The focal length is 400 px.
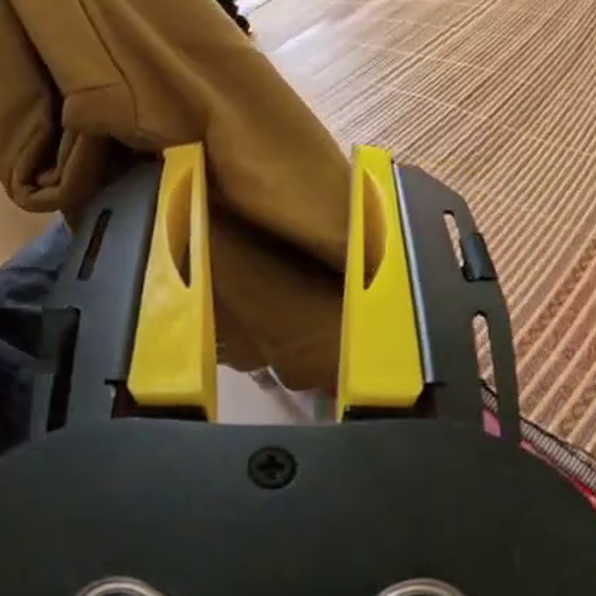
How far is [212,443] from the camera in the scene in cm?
5.7

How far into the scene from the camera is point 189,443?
0.06m

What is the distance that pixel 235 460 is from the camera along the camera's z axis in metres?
0.06

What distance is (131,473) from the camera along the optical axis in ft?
0.18

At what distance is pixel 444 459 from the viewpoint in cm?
5.7

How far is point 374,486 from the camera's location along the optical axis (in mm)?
55

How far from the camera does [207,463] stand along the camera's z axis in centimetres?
5.6

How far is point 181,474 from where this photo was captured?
5.5cm

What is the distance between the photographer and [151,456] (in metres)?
0.06
